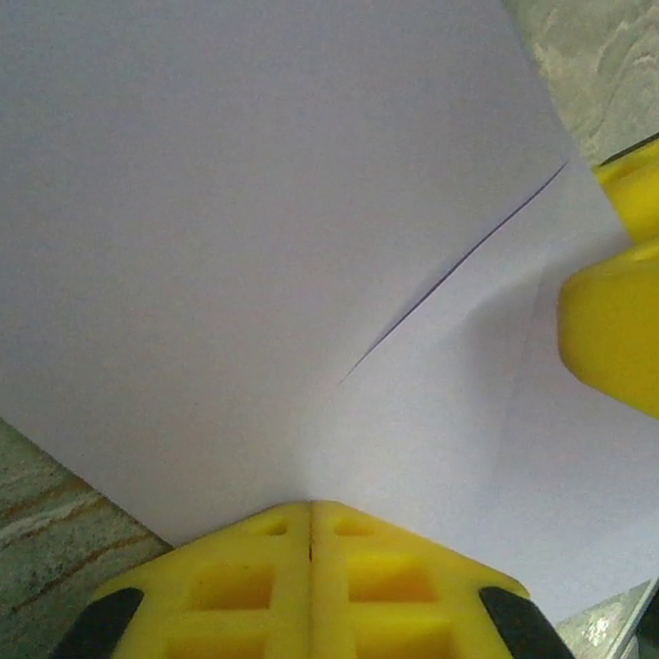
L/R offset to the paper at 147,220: 2.0cm left
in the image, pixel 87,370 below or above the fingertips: above
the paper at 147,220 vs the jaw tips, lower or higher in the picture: higher
